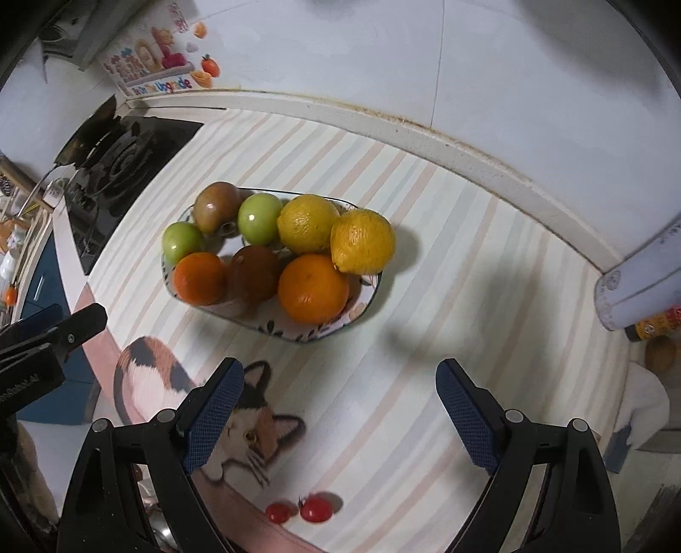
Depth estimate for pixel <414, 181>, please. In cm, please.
about 30.9 cm

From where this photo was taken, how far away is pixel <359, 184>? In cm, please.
about 31.6 cm

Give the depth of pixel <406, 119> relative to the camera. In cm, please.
about 28.9 cm

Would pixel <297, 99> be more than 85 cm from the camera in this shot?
no

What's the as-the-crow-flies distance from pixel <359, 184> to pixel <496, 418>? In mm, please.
about 305 mm

